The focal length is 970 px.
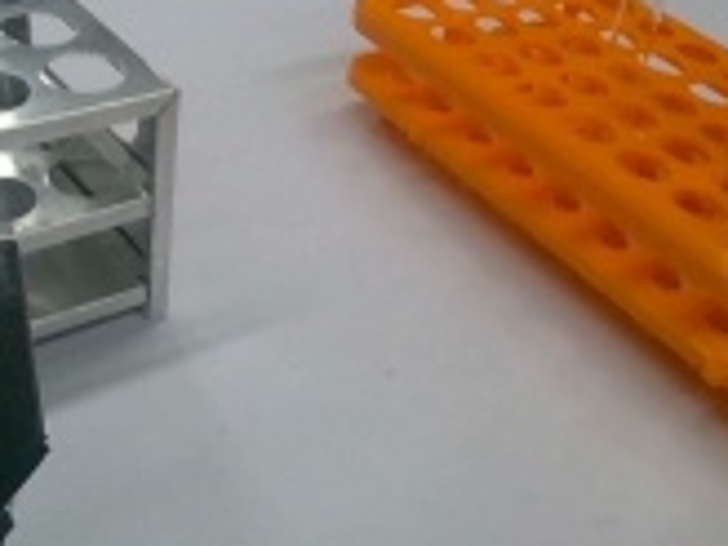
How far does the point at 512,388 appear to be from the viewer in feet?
0.919

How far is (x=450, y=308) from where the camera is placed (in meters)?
0.303

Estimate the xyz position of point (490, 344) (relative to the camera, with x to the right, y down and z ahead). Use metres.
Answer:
(0.039, 0.022, 0.293)

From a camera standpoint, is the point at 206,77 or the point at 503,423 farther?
the point at 206,77

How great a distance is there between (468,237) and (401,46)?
0.237ft

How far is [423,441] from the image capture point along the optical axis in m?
0.259

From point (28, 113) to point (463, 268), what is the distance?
0.500ft

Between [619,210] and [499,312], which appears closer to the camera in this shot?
[619,210]

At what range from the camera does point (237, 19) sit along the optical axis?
431mm

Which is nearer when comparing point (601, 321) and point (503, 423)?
point (503, 423)

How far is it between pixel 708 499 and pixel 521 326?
0.249 ft

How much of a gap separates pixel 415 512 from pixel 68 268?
0.112 metres

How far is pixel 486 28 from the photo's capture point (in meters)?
0.362

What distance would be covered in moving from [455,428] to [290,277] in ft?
0.242

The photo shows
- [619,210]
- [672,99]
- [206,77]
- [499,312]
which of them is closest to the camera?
[619,210]

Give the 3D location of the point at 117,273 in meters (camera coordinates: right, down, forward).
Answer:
(-0.067, 0.000, 0.268)

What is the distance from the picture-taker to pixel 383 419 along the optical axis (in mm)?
263

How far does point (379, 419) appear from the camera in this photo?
0.263 metres

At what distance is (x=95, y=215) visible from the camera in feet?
0.793

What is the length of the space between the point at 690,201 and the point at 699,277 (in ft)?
0.100

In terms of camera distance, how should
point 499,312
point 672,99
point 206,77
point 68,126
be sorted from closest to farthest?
point 68,126, point 499,312, point 672,99, point 206,77

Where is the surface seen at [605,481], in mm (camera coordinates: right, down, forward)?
(65, 56, 258)

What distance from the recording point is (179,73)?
0.387 m
